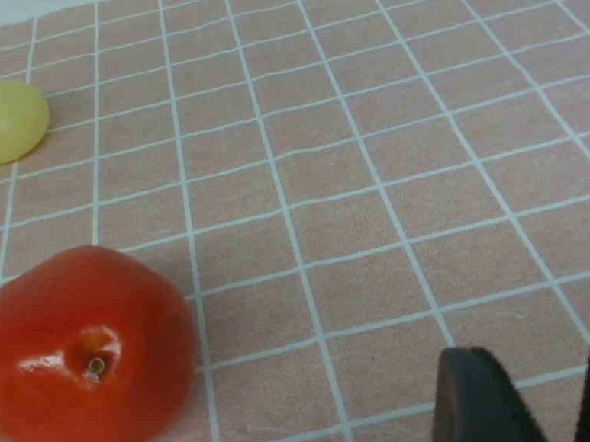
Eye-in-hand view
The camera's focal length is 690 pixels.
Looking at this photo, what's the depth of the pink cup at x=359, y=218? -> Can't see any pink cup
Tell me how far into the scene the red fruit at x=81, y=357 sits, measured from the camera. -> 210 millimetres
